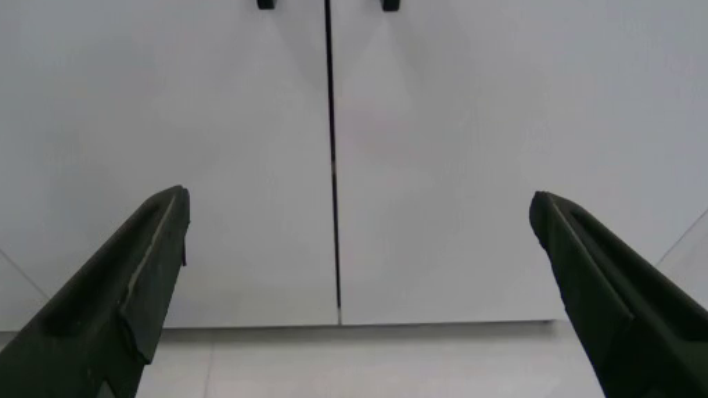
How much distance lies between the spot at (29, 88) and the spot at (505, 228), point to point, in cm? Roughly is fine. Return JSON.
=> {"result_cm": 46}
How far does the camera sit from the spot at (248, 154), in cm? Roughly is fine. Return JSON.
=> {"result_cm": 40}
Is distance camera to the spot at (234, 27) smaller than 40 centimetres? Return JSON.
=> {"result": true}
